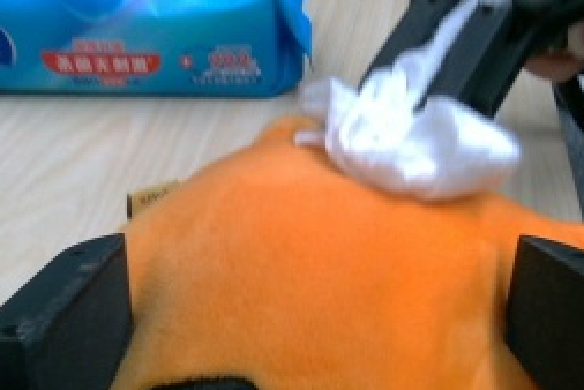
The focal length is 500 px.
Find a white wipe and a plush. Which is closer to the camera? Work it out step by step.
White wipe: pixel (435, 153), depth ≈ 10.6 cm
Plush: pixel (324, 386), depth ≈ 8.1 cm
Compare the depths: 8.1 < 10.6
Answer: plush
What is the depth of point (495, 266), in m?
0.096
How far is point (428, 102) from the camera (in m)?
0.110
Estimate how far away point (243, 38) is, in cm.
25.8
